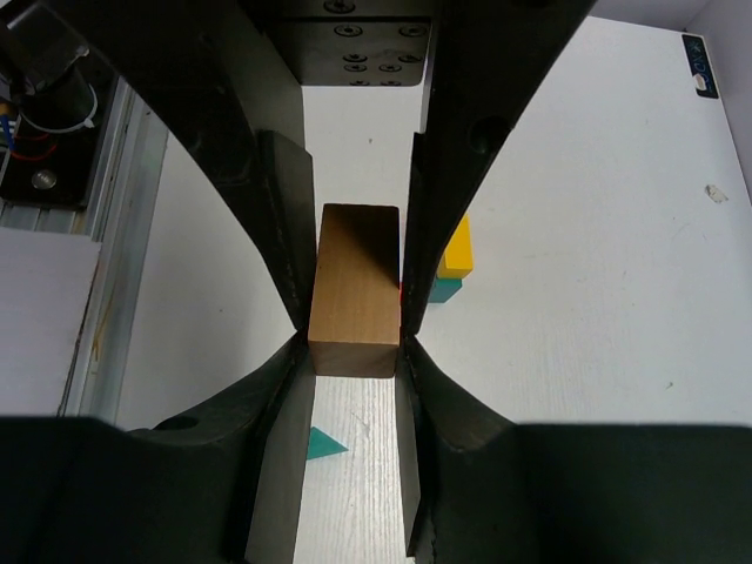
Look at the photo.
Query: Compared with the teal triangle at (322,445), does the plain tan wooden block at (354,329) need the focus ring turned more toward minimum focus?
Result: Yes
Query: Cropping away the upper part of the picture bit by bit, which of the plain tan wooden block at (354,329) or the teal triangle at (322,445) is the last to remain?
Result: The teal triangle
